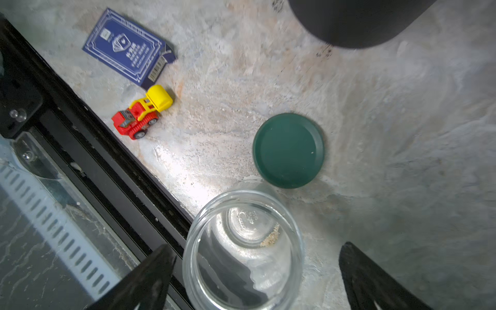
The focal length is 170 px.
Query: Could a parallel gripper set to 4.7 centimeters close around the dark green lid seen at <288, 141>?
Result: No
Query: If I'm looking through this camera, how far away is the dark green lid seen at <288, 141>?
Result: 19.9 centimeters
